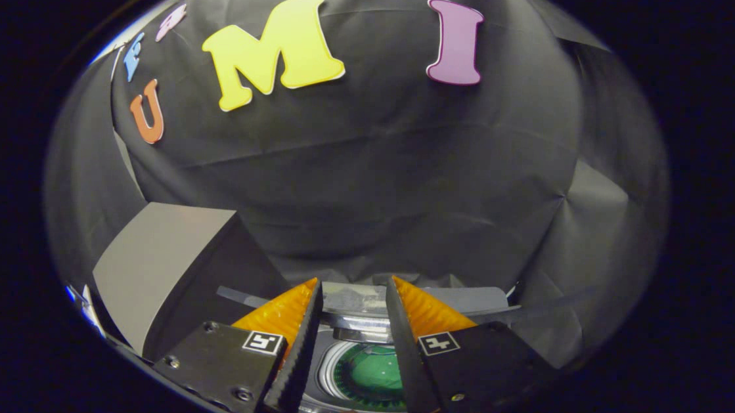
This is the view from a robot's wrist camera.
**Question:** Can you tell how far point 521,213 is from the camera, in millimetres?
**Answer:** 520

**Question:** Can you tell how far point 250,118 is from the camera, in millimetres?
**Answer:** 443

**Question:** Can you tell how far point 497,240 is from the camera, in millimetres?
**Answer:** 617

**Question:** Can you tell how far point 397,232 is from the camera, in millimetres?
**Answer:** 744

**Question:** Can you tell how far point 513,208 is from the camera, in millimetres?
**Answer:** 532

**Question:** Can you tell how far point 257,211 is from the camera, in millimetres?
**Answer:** 724

